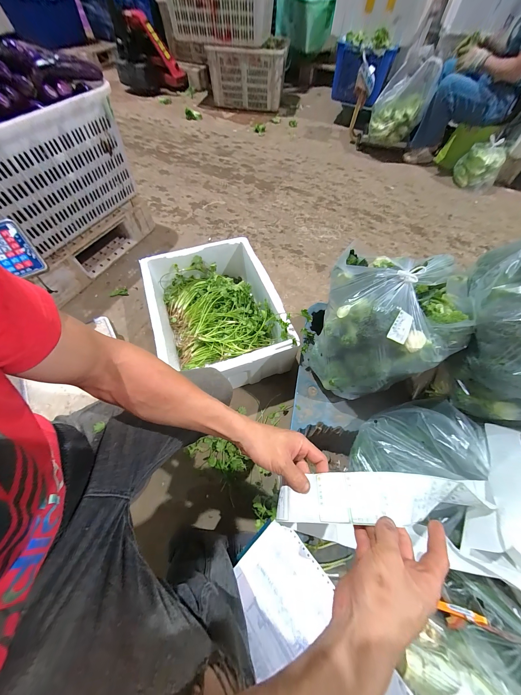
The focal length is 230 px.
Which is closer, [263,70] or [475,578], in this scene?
[475,578]

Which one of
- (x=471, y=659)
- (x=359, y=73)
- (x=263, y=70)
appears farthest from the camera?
(x=263, y=70)

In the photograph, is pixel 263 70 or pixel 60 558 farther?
pixel 263 70

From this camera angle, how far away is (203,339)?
2.557 feet

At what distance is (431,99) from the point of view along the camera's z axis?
137.0 cm

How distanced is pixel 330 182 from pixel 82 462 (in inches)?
72.73

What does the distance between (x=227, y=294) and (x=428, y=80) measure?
191.2cm

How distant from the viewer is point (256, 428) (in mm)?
358

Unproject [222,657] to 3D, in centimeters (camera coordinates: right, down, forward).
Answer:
(-3.7, 30.1, 22.2)

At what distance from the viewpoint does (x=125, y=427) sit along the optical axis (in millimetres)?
421

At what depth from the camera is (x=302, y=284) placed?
42.04 inches

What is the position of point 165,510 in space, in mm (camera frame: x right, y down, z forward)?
(-269, 458, 643)

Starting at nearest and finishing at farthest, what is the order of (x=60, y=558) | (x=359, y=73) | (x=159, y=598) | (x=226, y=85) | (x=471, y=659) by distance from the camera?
(x=159, y=598)
(x=60, y=558)
(x=471, y=659)
(x=359, y=73)
(x=226, y=85)

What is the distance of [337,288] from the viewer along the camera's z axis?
0.61 m

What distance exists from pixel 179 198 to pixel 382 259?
51.56 inches

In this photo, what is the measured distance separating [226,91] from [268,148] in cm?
87.4

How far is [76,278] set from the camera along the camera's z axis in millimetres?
975

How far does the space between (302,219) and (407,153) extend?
1.11 meters

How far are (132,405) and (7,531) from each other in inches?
6.62

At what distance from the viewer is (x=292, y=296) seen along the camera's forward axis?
1033 mm

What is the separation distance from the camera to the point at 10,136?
67.1 centimetres

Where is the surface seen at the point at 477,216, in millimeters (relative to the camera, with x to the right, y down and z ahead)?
(1300, -786, 1372)

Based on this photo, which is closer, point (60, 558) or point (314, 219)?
point (60, 558)
